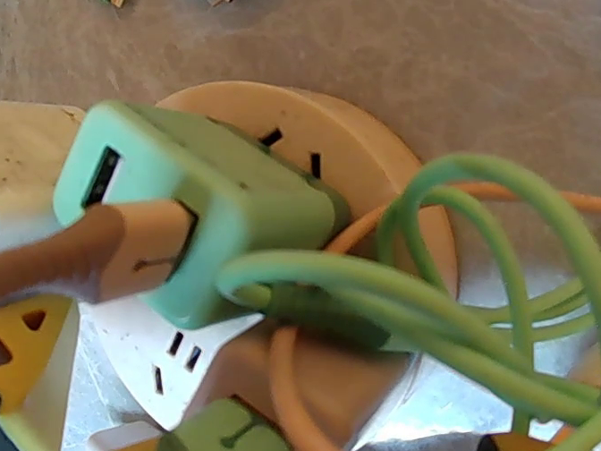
Q1. To aim straight at the round socket seen at (x=320, y=129), how far up or down in the end effector's frame should the gripper travel? (Unit: millimetres) Roughly is fine. Just the number. Count up as positive.
A1. +27

Q2. What would it take, sideways and vertically, for the arm to point at the mint adapter seen at (x=194, y=208)? (Unit: millimetres) Roughly is fine. Just the number. Positive means right and up.
A2. -21, +35

Q3. Is the round socket seen at (x=320, y=129) still farther away than 40 mm along the line the tool tip is pointing? Reply YES or NO.
A3. YES

Q4. Quick check: fingertips to the mint adapter seen at (x=194, y=208), along the approach axis, how far? (Unit: millimetres) Roughly is fine. Just the number.
A4. 17

Q5. how much to nudge the hand left or right for the round socket seen at (x=320, y=129)
(Unit: millimetres) Roughly is fine. Just the number. Count right as positive.
A5. -2

